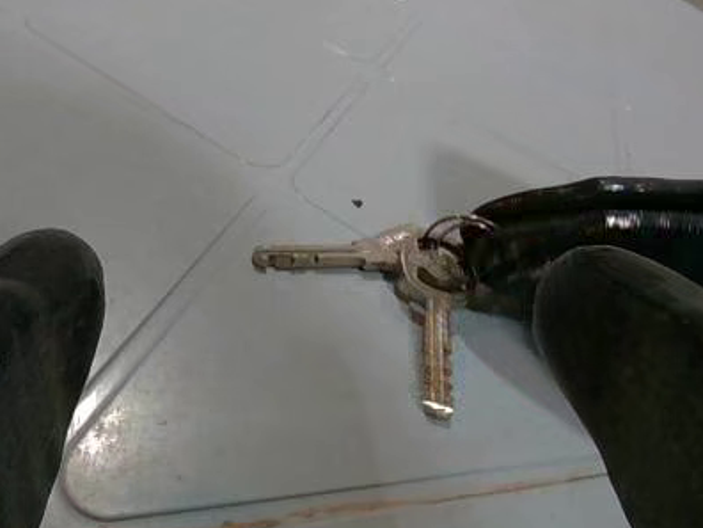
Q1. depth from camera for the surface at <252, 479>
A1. 12.5 cm

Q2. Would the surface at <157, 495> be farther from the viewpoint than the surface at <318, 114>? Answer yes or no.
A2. No

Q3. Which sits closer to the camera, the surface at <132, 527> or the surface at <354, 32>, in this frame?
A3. The surface at <132, 527>

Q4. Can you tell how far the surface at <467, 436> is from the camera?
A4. 15.0 cm

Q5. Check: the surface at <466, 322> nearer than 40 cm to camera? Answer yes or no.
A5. Yes

